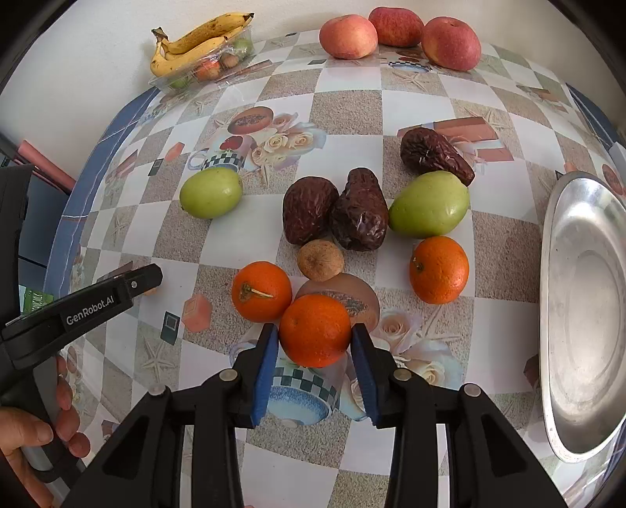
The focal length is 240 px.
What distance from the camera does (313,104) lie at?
0.194 m

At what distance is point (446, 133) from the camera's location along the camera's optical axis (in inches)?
6.05

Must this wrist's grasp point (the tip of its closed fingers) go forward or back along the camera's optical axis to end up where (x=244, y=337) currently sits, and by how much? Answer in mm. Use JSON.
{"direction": "forward", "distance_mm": 23}

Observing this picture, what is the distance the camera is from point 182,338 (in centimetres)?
16.4

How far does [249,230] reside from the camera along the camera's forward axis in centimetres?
17.5

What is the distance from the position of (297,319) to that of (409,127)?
17.5cm

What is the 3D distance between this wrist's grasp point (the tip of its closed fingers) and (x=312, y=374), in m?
0.029

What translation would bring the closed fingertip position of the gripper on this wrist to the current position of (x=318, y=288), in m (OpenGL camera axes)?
(0.003, 0.024, -0.022)

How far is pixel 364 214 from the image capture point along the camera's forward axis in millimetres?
119

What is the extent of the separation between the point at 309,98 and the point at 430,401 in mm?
256

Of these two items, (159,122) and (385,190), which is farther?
(159,122)

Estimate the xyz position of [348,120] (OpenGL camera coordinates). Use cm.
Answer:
(3.2, 13.0, -18.0)

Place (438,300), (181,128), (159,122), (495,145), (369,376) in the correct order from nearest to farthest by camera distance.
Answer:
(369,376) < (438,300) < (495,145) < (181,128) < (159,122)

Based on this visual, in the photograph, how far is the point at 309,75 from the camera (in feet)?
0.691

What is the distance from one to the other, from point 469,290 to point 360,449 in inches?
4.77

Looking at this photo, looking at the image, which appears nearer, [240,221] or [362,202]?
[362,202]

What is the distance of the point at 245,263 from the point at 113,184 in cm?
31.0

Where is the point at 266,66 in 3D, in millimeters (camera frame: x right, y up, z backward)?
(-65, 288, -247)

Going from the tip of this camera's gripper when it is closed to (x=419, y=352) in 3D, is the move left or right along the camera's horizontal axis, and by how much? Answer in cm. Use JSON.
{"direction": "right", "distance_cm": 6.3}

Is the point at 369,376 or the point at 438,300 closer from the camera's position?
the point at 369,376

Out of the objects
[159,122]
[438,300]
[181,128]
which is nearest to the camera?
[438,300]

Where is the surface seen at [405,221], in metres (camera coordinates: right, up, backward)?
(0.051, 0.026, -0.124)

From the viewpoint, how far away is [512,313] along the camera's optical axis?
0.115m

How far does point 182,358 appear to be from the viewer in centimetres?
15.9

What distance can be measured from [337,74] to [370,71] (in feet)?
0.120

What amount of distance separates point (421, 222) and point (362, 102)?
142mm

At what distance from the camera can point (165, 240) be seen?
0.644ft
